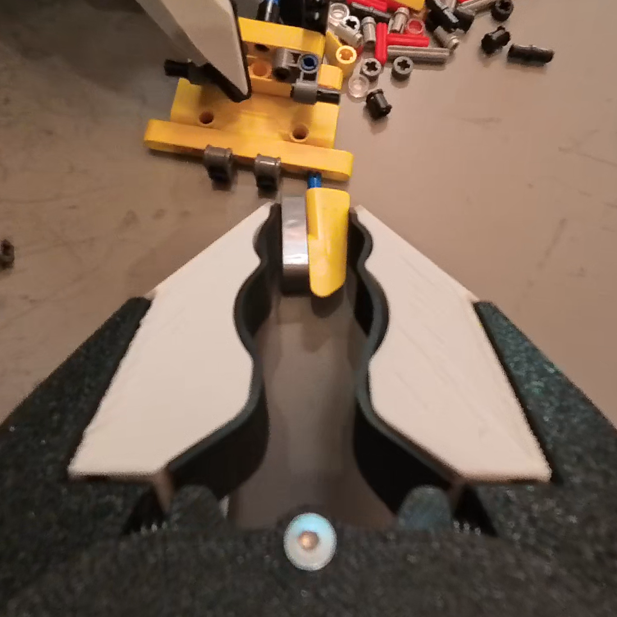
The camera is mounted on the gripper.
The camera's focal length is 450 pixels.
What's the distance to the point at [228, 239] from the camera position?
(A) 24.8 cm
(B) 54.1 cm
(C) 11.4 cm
(C) 11.4 cm
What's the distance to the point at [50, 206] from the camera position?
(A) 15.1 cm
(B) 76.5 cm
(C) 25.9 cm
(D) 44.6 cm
(A) 15.1 cm
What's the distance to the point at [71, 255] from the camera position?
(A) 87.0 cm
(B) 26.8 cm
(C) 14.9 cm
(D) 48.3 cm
(C) 14.9 cm
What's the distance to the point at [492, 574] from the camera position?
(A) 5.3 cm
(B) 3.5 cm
(A) 5.3 cm
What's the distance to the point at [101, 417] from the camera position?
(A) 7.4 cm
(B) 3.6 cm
(A) 7.4 cm
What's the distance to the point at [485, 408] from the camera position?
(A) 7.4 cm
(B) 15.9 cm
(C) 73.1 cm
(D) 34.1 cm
(A) 7.4 cm
